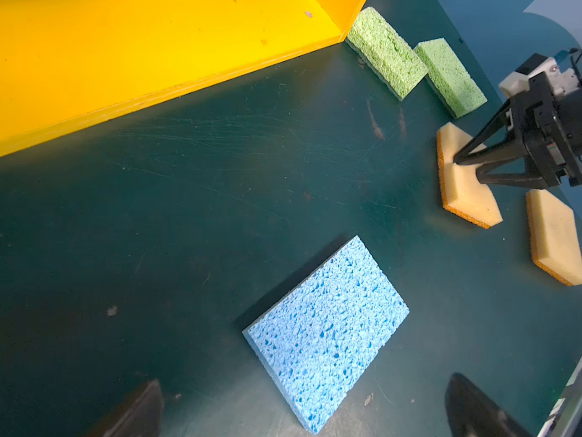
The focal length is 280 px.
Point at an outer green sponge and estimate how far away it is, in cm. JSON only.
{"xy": [456, 88], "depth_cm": 39.4}
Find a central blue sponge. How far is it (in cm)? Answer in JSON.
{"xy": [316, 340], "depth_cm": 19.9}
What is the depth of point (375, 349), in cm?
21.4
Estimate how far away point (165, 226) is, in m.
0.199
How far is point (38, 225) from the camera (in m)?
0.170
